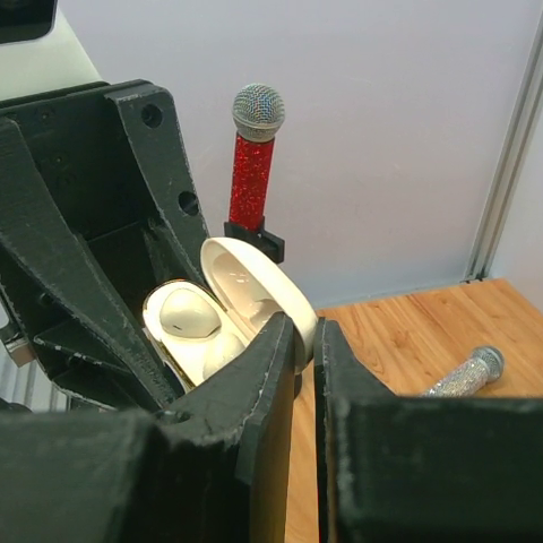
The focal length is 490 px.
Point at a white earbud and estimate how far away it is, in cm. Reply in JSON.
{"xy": [188, 316], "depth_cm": 14.5}
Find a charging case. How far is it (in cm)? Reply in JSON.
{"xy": [255, 293], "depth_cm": 15.1}
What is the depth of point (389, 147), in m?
0.75
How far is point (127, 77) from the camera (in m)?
0.58
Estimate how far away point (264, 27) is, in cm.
59.9
